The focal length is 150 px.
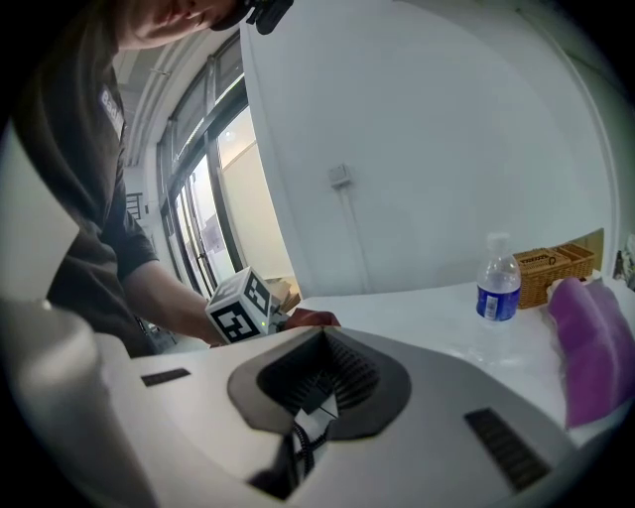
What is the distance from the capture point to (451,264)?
1.599 feet

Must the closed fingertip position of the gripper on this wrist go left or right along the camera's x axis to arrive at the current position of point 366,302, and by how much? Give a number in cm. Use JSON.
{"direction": "right", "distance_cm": 18.9}

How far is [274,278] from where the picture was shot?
4.291 feet

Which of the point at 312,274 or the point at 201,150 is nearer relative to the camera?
the point at 312,274

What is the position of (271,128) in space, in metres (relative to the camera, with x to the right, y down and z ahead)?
(-0.259, -0.662, 0.644)

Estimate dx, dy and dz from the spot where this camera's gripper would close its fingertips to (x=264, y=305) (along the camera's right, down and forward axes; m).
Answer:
(-0.074, 0.024, 0.098)

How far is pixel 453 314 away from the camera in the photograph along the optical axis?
0.315 meters

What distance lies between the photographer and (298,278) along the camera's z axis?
2.623 feet

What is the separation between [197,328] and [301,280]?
62.6 cm

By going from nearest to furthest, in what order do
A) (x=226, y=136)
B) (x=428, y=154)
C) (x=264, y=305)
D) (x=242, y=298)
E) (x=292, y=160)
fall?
(x=242, y=298) → (x=264, y=305) → (x=428, y=154) → (x=292, y=160) → (x=226, y=136)

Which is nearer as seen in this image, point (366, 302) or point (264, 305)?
point (264, 305)

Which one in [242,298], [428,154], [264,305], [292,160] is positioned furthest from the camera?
[292,160]

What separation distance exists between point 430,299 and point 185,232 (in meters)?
3.025

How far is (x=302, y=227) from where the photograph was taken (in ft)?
2.356

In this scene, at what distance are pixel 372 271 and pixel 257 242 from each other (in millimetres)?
1056

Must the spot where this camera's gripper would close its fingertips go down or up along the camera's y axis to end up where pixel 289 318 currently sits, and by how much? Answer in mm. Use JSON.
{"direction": "down", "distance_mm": 81}

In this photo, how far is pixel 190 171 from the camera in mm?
1536

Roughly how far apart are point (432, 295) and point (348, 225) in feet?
1.375

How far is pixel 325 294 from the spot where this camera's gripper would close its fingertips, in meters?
0.668

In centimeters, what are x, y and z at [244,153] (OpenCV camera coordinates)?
(-68.2, -90.0, 112.9)

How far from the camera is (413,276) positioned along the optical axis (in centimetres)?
56.1

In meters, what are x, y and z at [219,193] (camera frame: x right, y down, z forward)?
(-1.039, -0.609, 1.330)

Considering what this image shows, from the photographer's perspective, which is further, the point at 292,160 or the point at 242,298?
the point at 292,160

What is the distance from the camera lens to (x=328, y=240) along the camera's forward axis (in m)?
0.679

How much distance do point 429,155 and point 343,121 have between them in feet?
1.232

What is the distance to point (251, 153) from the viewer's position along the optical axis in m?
1.097

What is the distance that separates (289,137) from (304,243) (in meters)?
0.538
